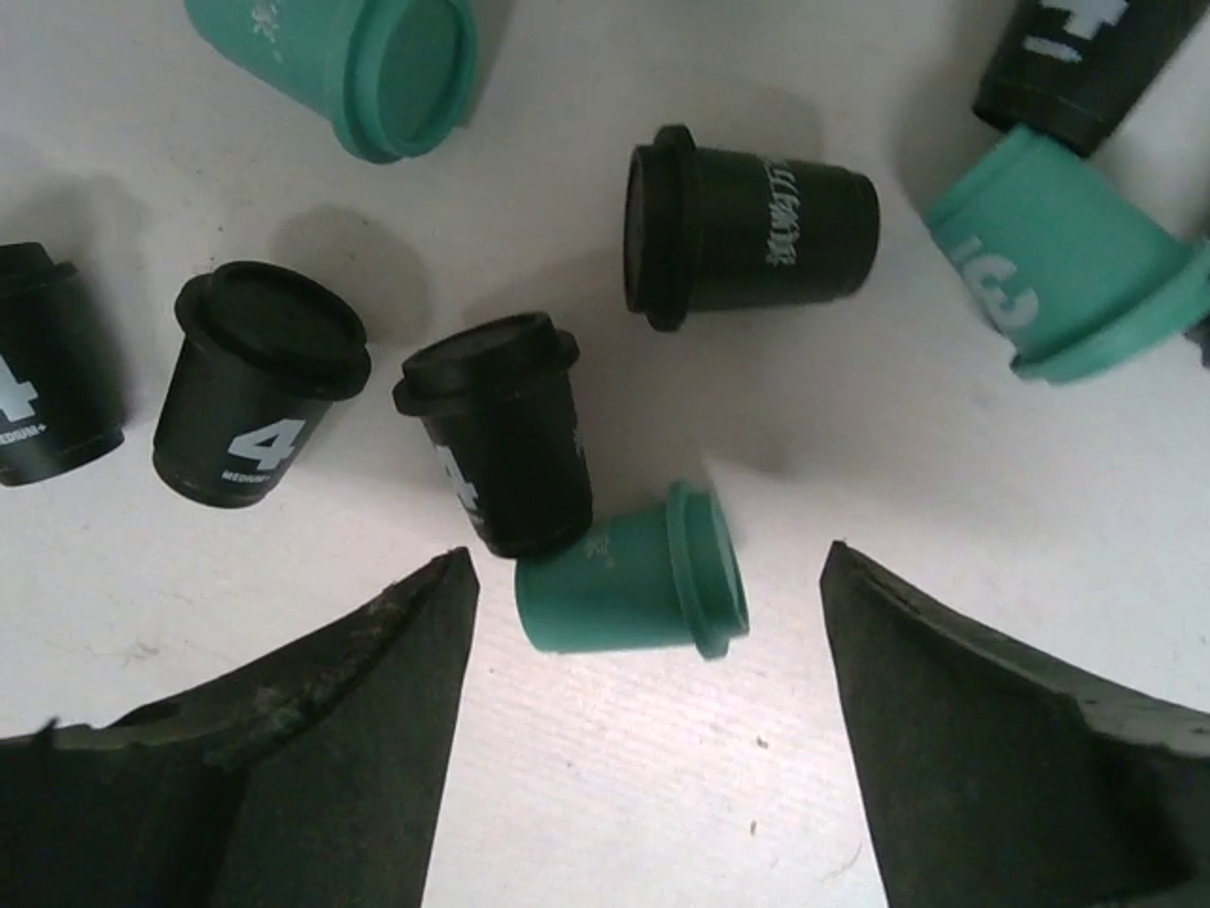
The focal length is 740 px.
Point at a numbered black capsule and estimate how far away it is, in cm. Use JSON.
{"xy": [275, 345], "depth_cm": 13.3}
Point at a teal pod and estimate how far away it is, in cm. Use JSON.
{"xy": [653, 581], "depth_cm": 14.0}
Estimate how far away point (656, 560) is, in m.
0.140
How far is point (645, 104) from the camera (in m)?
0.148
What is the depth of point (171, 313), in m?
0.160
